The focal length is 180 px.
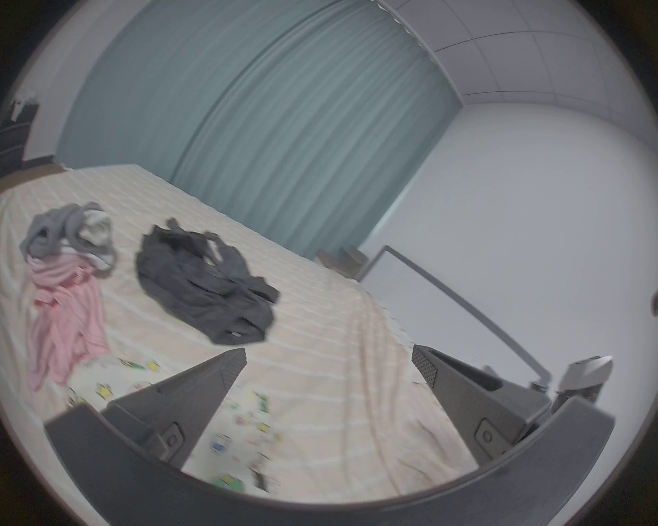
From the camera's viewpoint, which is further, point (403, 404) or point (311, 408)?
point (403, 404)

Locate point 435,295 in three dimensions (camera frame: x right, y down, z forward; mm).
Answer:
(674, 199, 1003)

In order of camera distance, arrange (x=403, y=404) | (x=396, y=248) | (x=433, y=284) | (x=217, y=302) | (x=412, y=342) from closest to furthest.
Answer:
(x=217, y=302) < (x=403, y=404) < (x=412, y=342) < (x=433, y=284) < (x=396, y=248)

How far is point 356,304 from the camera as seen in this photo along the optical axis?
941mm

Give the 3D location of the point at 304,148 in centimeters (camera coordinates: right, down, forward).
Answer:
(-17.5, -87.4, 120.8)

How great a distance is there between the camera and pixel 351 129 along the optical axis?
1235 mm

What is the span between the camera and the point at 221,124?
932 millimetres

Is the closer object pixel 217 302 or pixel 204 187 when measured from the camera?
pixel 217 302

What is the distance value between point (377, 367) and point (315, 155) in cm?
142.8

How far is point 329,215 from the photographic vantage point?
61.44 inches

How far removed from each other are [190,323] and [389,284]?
4.166 ft

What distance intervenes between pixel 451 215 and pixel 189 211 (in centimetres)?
169.2

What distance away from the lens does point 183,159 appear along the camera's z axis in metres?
0.940

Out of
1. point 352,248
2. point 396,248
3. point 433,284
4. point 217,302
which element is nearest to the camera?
point 217,302

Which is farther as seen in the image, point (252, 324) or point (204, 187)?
point (204, 187)

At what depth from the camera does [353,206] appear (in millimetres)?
1625

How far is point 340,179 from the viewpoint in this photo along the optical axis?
1418 millimetres

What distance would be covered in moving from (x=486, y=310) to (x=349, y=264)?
119.2cm

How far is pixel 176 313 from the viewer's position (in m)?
0.313

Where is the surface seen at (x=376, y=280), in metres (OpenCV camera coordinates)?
(0.405, 0.142, 1.453)

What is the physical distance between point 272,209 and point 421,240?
120.1 centimetres

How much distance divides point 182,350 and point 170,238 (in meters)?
0.301

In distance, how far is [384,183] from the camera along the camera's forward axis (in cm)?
158.6
